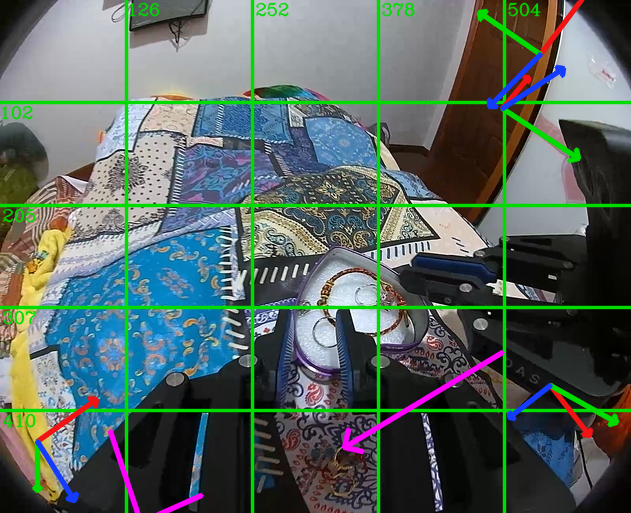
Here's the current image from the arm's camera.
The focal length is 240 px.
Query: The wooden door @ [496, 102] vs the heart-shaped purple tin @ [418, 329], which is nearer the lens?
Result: The heart-shaped purple tin
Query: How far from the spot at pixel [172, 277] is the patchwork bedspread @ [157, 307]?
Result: 3.5 cm
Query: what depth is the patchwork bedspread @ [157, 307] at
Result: 18.0 cm
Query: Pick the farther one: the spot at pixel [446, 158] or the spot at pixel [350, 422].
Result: The spot at pixel [446, 158]
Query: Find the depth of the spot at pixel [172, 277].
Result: 20.4 cm
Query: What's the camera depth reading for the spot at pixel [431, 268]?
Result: 14.3 cm
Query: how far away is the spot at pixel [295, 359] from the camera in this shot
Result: 16.8 cm
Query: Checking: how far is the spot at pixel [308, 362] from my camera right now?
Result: 14.2 cm
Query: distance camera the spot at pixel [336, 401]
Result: 15.4 cm
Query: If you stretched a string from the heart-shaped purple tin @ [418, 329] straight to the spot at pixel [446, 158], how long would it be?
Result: 213.1 cm
